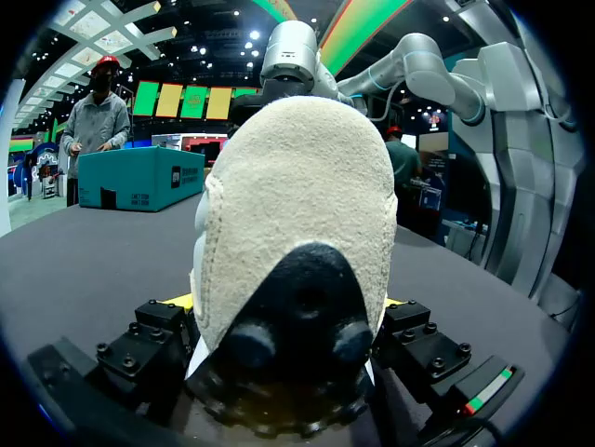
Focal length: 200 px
camera to the surface at (189, 348) distance pls
Report lengths in cm. Digits only.
6.7
camera to the surface at (352, 115) distance pls
Report lengths in cm. Digits only.
6.1
camera to the surface at (233, 172) distance pls
Report lengths in cm. Digits only.
5.9
